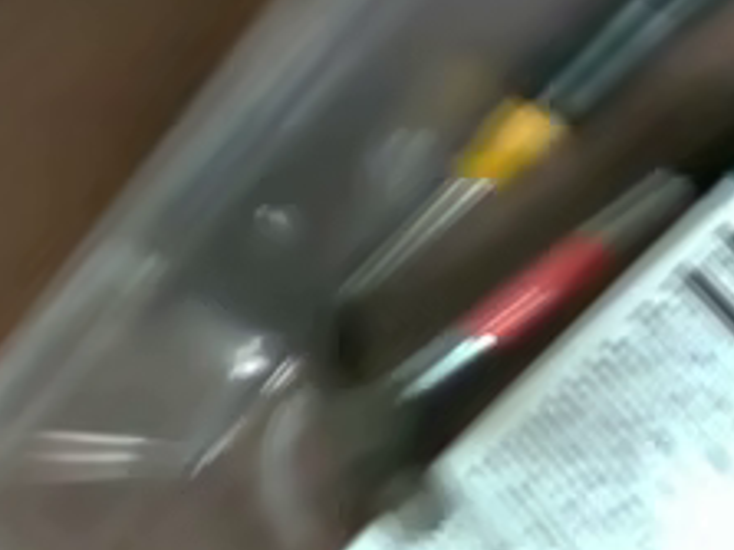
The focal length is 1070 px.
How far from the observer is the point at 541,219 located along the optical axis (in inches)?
10.84

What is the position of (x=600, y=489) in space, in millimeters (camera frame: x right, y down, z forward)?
(49, 45, 225)

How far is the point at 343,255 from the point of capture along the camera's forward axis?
29.2 cm

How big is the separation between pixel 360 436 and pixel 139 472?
0.244 ft

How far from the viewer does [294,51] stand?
21.1 centimetres

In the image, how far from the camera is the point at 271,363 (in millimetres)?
293

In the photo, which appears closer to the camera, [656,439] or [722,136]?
[656,439]

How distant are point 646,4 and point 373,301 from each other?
102 millimetres

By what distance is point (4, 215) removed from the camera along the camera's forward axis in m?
0.326

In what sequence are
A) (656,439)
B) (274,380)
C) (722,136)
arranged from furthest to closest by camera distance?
(274,380) > (722,136) > (656,439)

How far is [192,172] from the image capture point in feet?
0.704

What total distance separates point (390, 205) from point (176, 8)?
9.3 cm

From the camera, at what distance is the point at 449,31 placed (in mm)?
294

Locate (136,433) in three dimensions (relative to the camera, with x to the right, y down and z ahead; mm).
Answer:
(-66, 45, 303)

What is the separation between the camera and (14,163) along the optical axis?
328mm

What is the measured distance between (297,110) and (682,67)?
0.106m

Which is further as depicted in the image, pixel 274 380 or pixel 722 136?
pixel 274 380

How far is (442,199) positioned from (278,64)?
86 millimetres

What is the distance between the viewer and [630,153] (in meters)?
0.272

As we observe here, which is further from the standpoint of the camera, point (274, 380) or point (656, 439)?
point (274, 380)

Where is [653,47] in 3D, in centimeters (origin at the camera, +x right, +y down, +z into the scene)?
(7.3, -5.8, 27.4)

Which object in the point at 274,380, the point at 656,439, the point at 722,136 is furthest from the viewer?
the point at 274,380

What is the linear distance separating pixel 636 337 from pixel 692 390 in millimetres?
15
